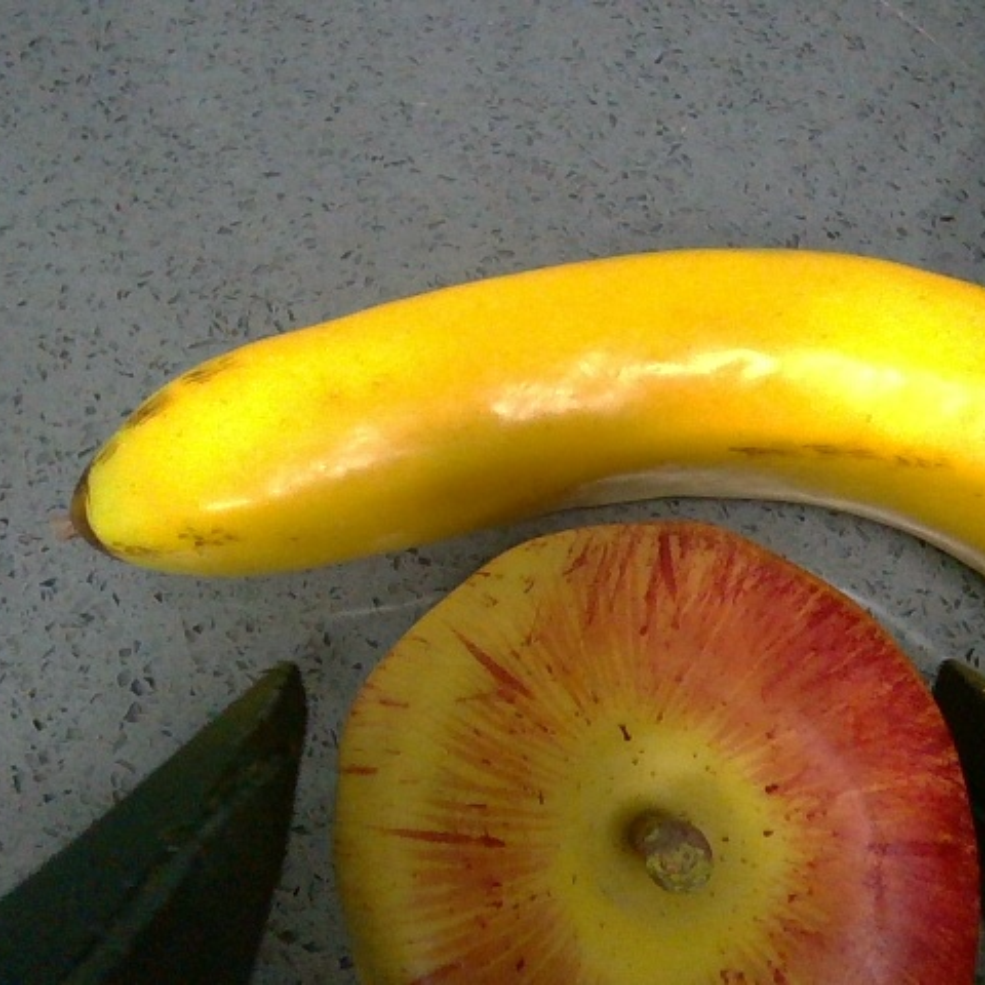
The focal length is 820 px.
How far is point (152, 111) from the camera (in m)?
0.188
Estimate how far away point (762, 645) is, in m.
0.078
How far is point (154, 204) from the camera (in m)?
0.177
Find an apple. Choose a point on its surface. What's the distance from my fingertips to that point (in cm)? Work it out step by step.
Where the fingertips would meet: pixel (602, 677), depth: about 10.2 cm
Apple: pixel (647, 758), depth: about 7.7 cm
Ahead = object depth - fingertip depth = 7.7 - 10.2 = -2.5 cm
Right of the fingertips: about 0.2 cm
Down from the fingertips: about 0.2 cm
Total distance = sqrt(ahead^2 + right^2 + down^2) = sqrt((-2.5)^2 + 0.2^2 + 0.2^2) = 2.5 cm
